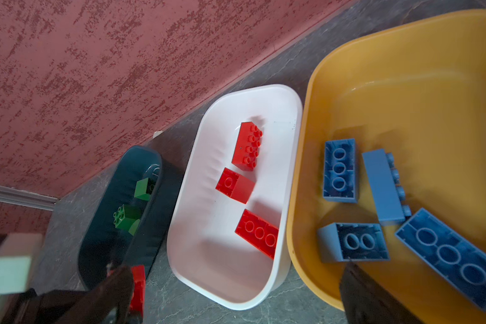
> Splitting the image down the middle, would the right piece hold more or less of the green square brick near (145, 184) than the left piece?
Less
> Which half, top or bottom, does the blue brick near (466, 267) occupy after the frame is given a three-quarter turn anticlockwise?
Bottom
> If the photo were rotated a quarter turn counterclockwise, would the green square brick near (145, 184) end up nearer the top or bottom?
Bottom
